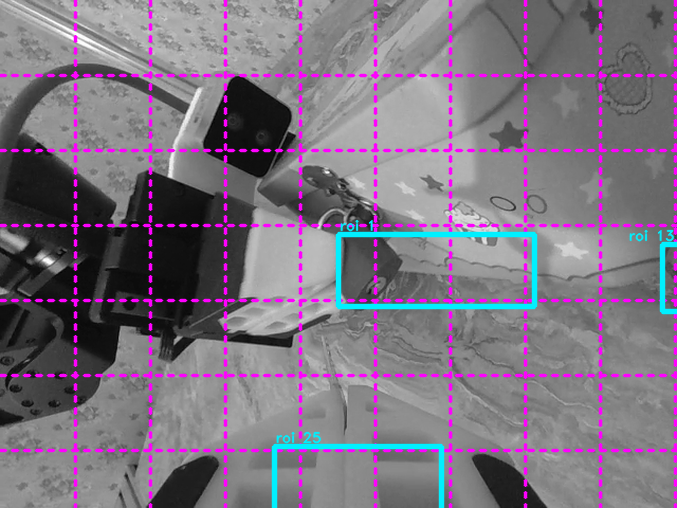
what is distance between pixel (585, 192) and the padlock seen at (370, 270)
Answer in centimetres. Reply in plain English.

Approximately 7.0 centimeters.

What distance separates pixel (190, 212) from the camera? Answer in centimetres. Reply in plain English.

The depth is 18.9 centimeters.

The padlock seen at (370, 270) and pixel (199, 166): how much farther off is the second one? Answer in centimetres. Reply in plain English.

Around 6.3 centimeters deeper.

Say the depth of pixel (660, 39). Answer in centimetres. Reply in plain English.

8.6 centimeters, roughly.

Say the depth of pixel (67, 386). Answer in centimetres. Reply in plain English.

It's roughly 25.0 centimeters from the lens.

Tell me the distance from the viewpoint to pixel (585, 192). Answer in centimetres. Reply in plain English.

It's 8.8 centimeters away.

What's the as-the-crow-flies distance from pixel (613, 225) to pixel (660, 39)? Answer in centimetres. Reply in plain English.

It's about 4.0 centimeters.

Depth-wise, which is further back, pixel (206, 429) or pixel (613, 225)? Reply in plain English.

The more distant is pixel (206, 429).

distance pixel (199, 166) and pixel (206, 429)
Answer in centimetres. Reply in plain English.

My estimate is 37.0 centimeters.

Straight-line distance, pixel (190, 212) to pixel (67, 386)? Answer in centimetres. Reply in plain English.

Roughly 15.3 centimeters in a straight line.

